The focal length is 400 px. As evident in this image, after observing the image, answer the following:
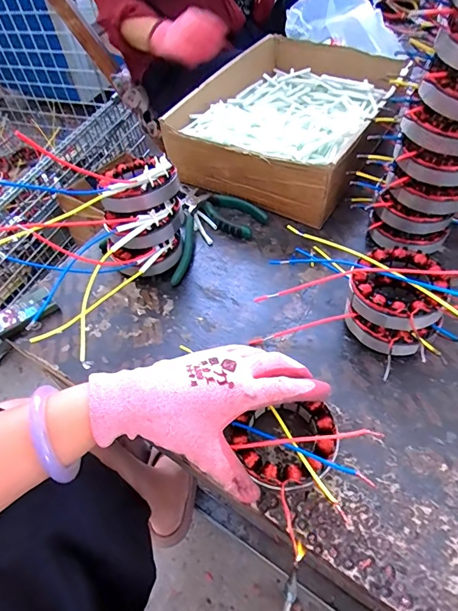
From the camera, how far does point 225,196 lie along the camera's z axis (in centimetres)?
52.6

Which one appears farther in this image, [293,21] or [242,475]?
[293,21]

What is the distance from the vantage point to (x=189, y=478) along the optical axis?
656 mm

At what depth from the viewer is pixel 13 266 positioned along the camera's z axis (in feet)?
3.263

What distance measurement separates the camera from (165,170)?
1.364 feet

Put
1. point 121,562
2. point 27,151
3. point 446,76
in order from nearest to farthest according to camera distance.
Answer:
1. point 446,76
2. point 121,562
3. point 27,151

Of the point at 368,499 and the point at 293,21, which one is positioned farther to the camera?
the point at 293,21

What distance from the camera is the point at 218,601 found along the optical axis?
0.735 m

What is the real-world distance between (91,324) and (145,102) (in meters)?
0.796

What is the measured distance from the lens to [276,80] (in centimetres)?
65.2

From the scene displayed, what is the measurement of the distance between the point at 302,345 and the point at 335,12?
1.798 ft

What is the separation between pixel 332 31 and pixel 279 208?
1.161ft

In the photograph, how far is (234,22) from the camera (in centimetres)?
85.9

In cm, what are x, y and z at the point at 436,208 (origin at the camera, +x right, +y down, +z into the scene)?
(21.2, -9.9, 41.3)

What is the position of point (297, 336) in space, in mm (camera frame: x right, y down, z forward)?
(70, 32, 412)

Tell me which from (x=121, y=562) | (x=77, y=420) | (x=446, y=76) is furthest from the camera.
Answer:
(x=121, y=562)

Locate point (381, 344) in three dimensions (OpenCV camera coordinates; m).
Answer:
(0.145, 0.037, 0.384)

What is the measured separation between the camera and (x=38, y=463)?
0.274m

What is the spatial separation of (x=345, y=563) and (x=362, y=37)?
27.94 inches

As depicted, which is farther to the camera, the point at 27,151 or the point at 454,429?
the point at 27,151

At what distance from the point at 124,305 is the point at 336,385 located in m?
0.241

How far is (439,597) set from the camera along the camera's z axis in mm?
273

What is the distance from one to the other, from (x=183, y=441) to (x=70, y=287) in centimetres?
27.1
